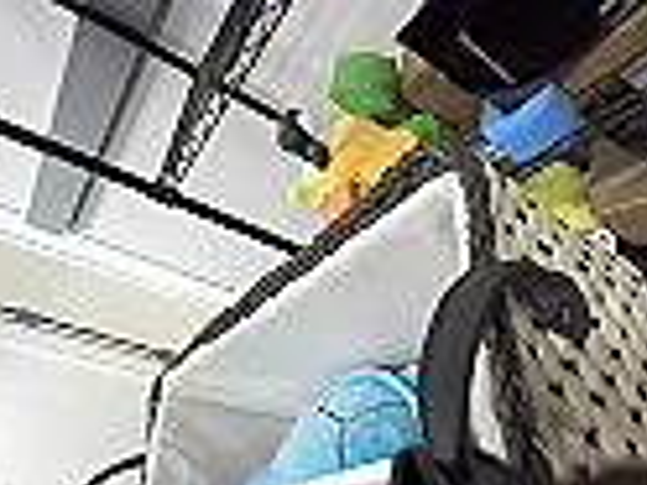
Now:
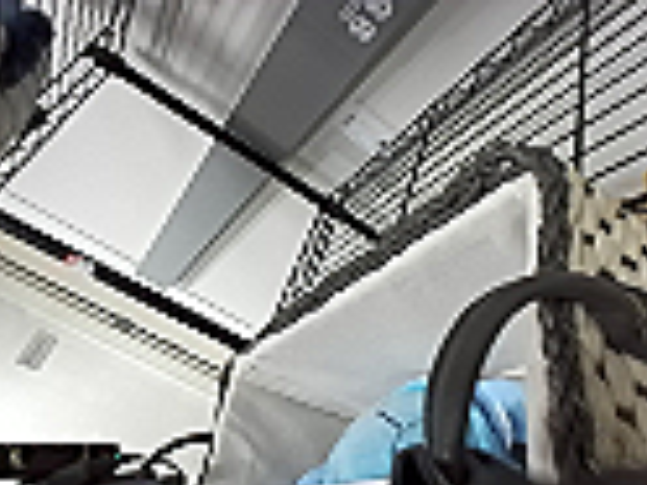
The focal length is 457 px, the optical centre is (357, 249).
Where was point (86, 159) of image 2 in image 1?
out of view
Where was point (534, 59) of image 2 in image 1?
out of view
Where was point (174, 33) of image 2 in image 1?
out of view
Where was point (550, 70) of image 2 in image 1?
out of view
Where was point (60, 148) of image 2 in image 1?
out of view
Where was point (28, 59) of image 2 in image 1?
out of view
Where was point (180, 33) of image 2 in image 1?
out of view
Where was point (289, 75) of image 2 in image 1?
out of view
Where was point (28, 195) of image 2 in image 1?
out of view
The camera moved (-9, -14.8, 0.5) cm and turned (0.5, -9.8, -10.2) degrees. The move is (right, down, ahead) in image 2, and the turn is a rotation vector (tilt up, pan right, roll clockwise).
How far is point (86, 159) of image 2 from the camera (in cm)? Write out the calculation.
Same point in image 1: out of view, so can't triangulate
Depth by eye ≈ 109.4 cm
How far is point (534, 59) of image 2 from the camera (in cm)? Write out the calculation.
Same point in image 1: out of view, so can't triangulate
Depth by eye ≈ 59.2 cm
